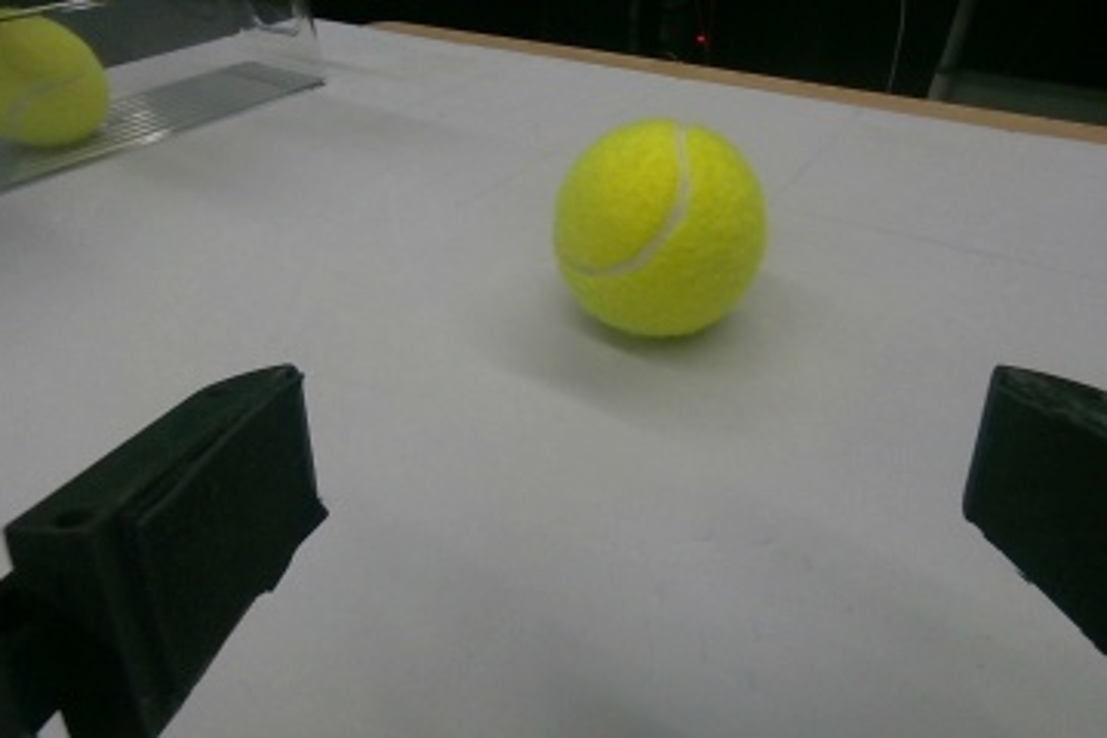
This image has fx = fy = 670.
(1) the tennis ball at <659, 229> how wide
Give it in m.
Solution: 0.060 metres.
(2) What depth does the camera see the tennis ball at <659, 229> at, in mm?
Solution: 180 millimetres.
